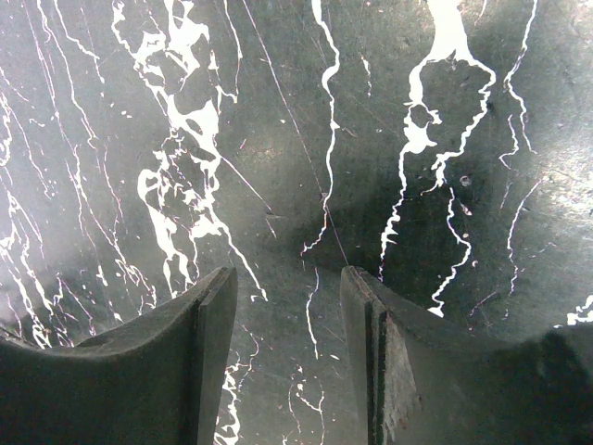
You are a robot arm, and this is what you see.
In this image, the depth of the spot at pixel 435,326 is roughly 3 in.
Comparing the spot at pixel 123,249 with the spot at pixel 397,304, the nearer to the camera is the spot at pixel 397,304.
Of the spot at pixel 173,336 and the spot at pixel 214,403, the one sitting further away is the spot at pixel 214,403.
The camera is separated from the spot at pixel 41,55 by 7 in.
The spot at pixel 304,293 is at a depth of 7 in.
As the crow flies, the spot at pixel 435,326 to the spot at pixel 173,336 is 2 in.
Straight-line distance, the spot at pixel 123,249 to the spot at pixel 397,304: 7 in.
